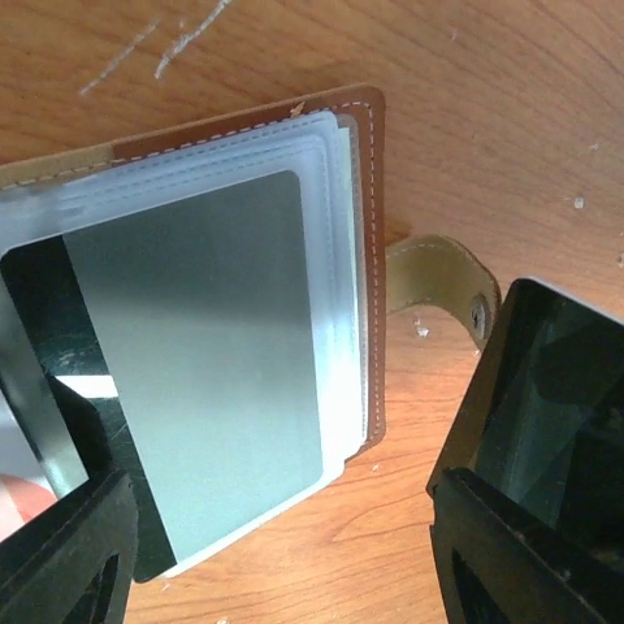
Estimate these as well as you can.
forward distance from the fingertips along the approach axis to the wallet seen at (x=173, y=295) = 13 mm
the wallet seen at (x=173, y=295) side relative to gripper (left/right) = left
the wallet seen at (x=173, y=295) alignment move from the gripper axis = left: 20 mm; up: 36 mm
